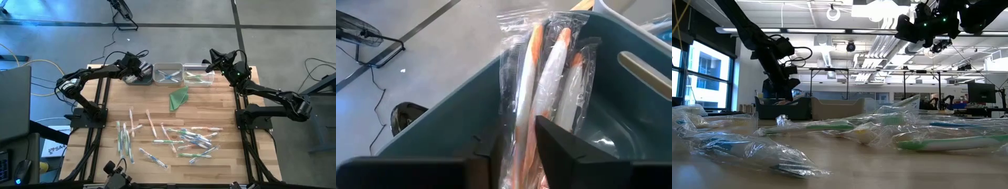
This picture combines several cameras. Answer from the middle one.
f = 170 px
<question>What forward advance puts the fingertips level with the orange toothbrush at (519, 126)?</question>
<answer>about 7 millimetres</answer>
